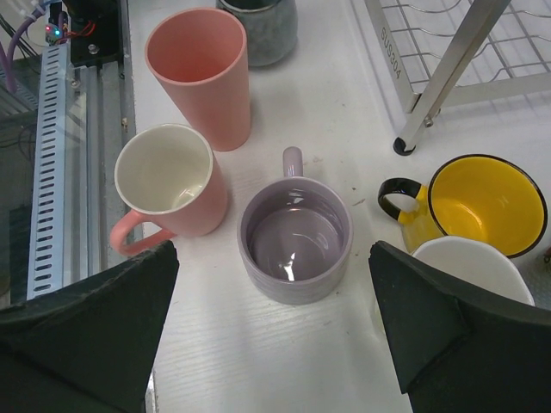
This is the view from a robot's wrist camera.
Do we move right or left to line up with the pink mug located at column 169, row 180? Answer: left
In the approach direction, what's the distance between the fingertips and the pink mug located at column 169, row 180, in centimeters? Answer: 15.2
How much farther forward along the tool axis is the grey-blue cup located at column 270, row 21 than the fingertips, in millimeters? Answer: 306
